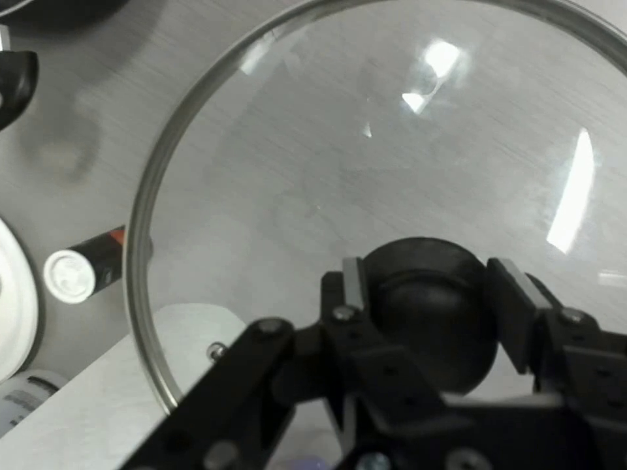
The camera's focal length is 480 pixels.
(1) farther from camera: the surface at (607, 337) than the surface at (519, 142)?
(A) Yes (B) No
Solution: B
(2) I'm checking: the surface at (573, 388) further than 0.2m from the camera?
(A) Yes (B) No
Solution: B
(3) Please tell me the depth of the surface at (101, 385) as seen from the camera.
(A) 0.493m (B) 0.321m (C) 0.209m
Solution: B
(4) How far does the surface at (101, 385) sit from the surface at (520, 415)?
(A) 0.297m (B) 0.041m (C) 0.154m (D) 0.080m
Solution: A
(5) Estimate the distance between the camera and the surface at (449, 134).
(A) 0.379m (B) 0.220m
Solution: A
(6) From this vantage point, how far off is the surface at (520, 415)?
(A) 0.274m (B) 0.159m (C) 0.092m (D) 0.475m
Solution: C
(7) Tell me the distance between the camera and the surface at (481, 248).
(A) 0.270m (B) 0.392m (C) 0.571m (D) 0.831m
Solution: B
